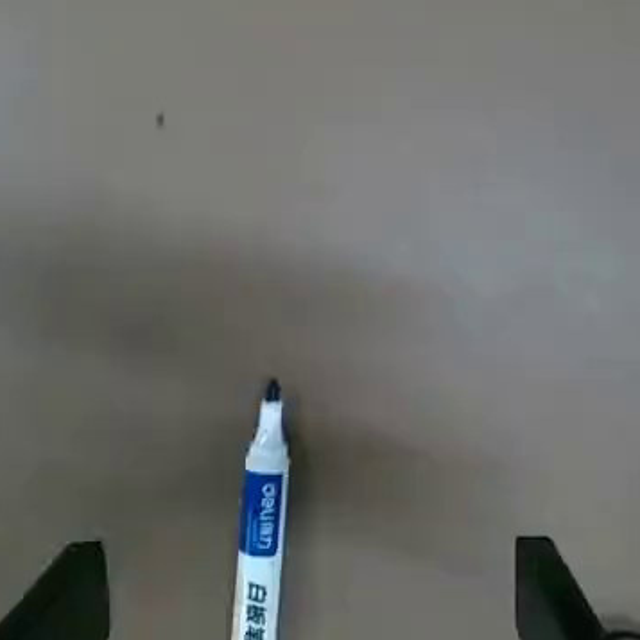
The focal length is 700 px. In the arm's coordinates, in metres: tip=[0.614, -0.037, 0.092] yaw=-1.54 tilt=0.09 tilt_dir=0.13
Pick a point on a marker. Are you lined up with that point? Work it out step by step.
Marker: pixel (259, 569)
Spot straight below the gripper: (333, 453)
Gap right in the picture: about -0.024 m
Gap up in the picture: about -0.036 m
Picture right, in the arm's axes = (cos(yaw), sin(yaw)) = (cos(-1.54), sin(-1.54)) = (0.031, -1.000)
Picture up, in the arm's axes = (-sin(yaw), cos(yaw)) = (1.000, 0.031)
Move = gap right * picture right + gap up * picture up = -0.024 * (0.031, -1.000) + (-0.036) * (1.000, 0.031) = (-0.037, 0.023) m
Goal = tip + move = (0.614, -0.037) + (-0.037, 0.023) = (0.577, -0.014) m
Distance to move = sqrt((-0.037)^2 + 0.023^2) = 0.044 m
Lined up (within 0.02 m)? 0.044 >= 0.02, so no
